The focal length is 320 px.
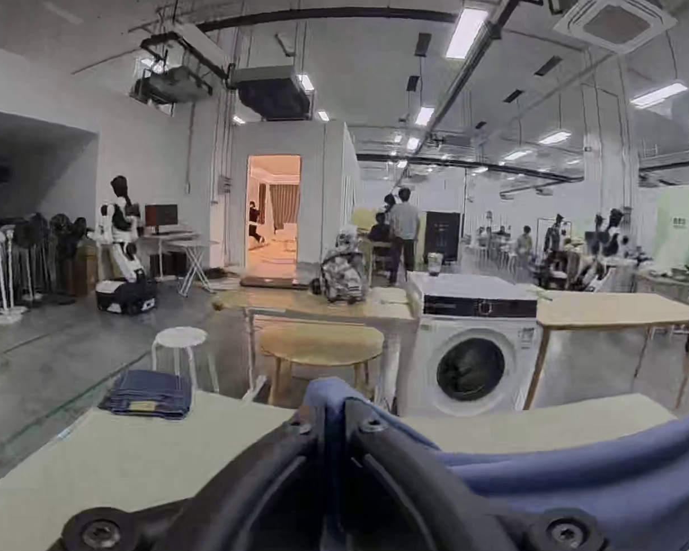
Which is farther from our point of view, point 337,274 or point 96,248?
point 96,248

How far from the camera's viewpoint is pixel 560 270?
5.945 metres

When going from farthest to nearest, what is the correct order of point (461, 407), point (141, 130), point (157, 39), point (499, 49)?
point (499, 49) → point (141, 130) → point (157, 39) → point (461, 407)

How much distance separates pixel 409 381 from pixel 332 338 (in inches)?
23.20

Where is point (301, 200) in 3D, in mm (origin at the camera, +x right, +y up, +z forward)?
(-849, 1501, 6249)

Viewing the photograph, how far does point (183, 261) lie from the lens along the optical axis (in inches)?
206.79

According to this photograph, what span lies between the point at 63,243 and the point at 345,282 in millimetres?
4083

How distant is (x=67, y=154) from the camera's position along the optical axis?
3.495 meters

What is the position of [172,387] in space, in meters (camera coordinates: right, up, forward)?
(-0.553, -0.370, 0.909)

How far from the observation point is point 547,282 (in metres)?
5.868

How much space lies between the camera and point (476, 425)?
89.5 cm

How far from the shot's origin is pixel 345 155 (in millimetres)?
6228

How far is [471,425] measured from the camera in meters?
0.898

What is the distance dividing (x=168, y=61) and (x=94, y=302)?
4.232m

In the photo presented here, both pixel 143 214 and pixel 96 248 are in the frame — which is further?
pixel 143 214

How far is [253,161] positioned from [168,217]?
90.16 inches

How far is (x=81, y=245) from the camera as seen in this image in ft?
11.383

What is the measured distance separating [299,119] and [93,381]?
19.288ft

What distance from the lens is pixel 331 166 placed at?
609.9cm

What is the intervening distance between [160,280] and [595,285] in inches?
265.54

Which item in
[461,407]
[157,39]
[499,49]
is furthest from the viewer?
[499,49]

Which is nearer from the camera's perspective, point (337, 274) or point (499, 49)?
point (337, 274)

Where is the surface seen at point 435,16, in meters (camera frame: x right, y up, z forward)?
(1.139, 3.071, 2.910)
